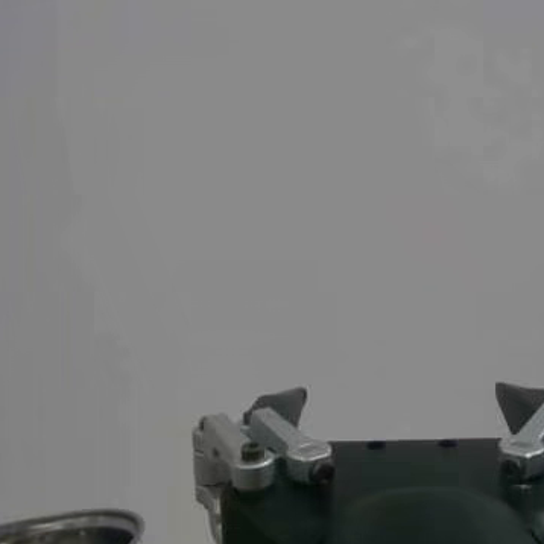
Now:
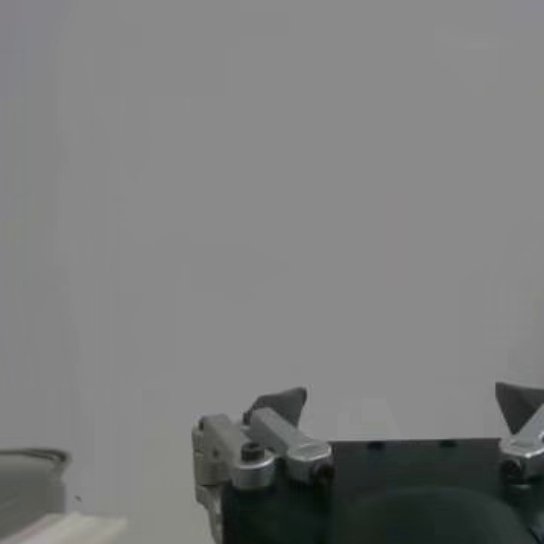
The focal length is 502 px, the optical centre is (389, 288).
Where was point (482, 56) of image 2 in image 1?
[494, 75]
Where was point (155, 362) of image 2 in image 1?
[200, 403]
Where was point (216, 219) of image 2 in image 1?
[247, 259]
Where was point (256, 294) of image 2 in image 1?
[291, 329]
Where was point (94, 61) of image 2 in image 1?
[121, 117]
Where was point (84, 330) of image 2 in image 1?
[131, 377]
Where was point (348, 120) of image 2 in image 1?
[367, 151]
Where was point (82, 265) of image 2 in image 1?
[125, 314]
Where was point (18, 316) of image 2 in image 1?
[70, 369]
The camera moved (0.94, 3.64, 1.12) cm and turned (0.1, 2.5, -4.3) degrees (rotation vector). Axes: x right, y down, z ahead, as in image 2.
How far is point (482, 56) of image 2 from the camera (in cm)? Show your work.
Match in image 1: (494, 75)
Lens distortion: small
Without the rotation = (494, 75) rotated by (-0.1, -2.5, 4.3) degrees = (487, 85)
Disparity in y = 85 - 56 = 29 px
Pixels from centre = 85 - 288 = -203 px
Depth = (focal length * move down - pixels from centre * move ahead) / disparity = (502 * 3.64 - (-203) * 1.12) / 29 = (1827.28 - (-227.36)) / 29 = 2054.64 / 29 = 70.8 cm
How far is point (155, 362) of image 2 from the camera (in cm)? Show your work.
Match in image 1: (200, 403)
Lens distortion: small
Without the rotation = (200, 403) rotated by (-0.1, -2.5, 4.3) degrees = (166, 390)
Disparity in y = 390 - 362 = 28 px
Pixels from centre = 390 - 288 = 102 px
Depth = (focal length * move down - pixels from centre * move ahead) / disparity = (502 * 3.64 - 102 * 1.12) / 28 = (1827.28 - 114.24) / 28 = 1713.04 / 28 = 61.2 cm
